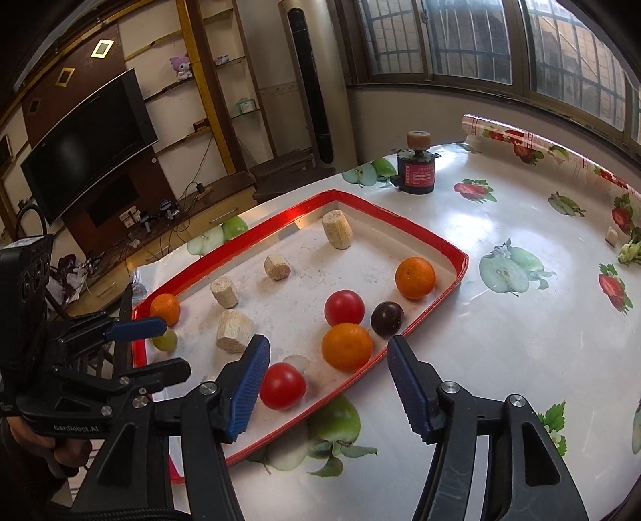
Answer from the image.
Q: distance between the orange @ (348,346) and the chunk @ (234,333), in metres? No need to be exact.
0.09 metres
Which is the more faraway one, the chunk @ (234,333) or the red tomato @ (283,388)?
The chunk
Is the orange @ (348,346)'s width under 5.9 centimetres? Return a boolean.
True
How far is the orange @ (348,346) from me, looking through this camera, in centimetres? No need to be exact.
16 centimetres
